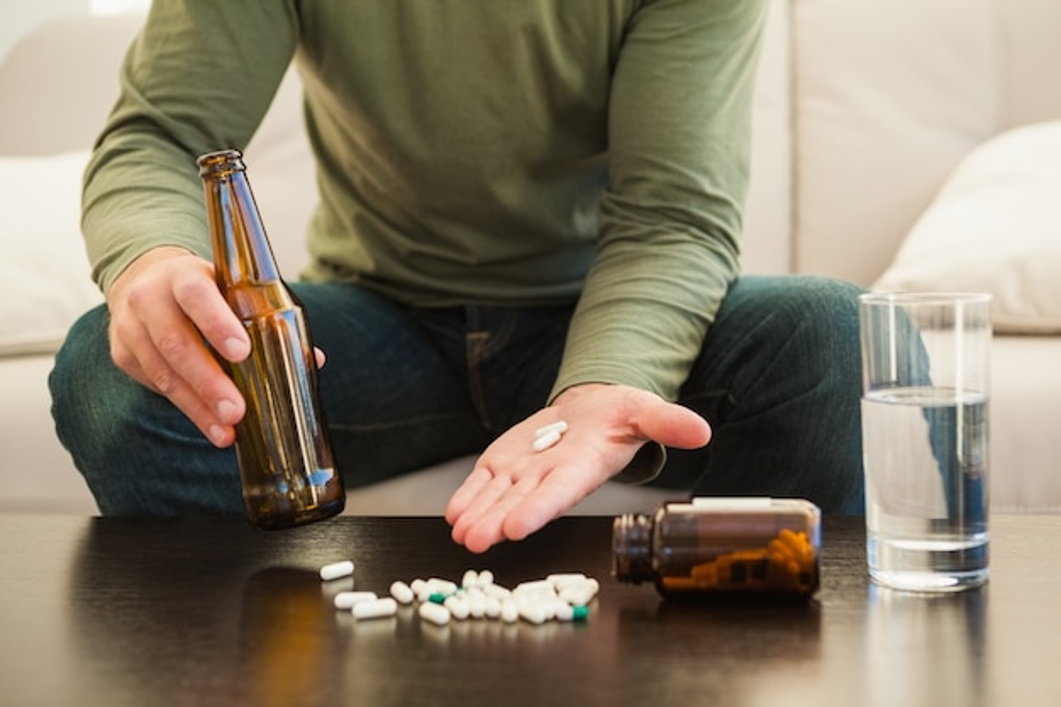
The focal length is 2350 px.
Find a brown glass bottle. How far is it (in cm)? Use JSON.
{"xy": [270, 363], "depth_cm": 136.6}
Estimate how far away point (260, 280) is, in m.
1.375
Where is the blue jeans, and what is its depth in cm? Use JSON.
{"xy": [483, 392], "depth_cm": 182.8}
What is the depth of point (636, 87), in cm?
177.1
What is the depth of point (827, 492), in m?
1.681
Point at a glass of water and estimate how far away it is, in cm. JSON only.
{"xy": [924, 438], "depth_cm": 119.0}
